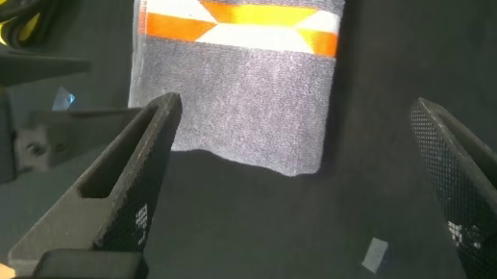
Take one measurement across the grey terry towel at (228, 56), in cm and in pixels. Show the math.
Real span ≈ 15.3 cm
Edge pixels: (134, 54), (335, 60)
Span in pixels = √((335 − 134)² + (60 − 54)²) = 201 px
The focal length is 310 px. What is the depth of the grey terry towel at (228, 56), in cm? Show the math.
Distance from the camera = focal length × real span ÷ span in pixels = 310 × 15.3 ÷ 201 = 23.6 cm
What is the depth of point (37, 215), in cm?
34.8
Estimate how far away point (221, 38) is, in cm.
23.8
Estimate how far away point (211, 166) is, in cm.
29.3
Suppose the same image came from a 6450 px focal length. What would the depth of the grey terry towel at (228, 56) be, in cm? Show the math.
Distance from the camera = focal length × real span ÷ span in pixels = 6450 × 15.3 ÷ 201 = 491.0 cm
